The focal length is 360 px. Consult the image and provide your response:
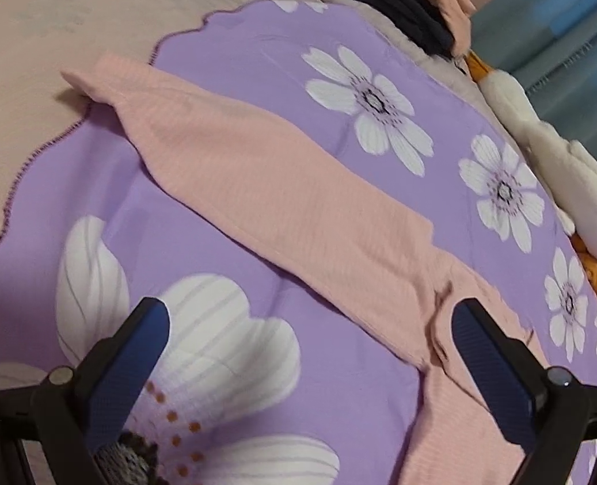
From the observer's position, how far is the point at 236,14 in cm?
35.7

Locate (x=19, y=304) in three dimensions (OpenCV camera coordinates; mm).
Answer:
(-127, 33, 123)

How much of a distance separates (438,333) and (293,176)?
18.1 centimetres

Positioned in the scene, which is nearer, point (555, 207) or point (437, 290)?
point (437, 290)

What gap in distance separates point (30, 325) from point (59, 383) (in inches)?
3.37

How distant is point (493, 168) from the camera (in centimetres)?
59.0

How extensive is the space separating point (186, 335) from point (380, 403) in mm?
142

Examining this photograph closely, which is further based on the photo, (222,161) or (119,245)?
(222,161)

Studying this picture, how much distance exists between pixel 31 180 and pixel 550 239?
2.612 feet

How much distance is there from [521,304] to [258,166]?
0.462 metres

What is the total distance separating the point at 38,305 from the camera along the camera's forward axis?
0.421ft

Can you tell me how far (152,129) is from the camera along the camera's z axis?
0.632ft

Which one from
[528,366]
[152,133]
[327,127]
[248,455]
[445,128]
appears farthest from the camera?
[445,128]

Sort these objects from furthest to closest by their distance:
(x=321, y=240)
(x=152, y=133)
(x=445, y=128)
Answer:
(x=445, y=128), (x=321, y=240), (x=152, y=133)

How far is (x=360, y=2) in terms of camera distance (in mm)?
561

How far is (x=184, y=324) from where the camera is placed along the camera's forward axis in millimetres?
173

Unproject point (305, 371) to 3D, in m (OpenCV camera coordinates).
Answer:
(0.004, 0.078, 0.204)

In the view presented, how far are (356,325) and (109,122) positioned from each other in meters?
0.214

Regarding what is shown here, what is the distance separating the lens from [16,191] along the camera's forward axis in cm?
14.0

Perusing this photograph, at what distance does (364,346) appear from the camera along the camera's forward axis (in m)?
0.243

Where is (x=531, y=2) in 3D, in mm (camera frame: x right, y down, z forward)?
(897, -898, 898)

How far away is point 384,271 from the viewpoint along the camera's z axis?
285 mm

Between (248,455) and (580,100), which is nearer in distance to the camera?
(248,455)
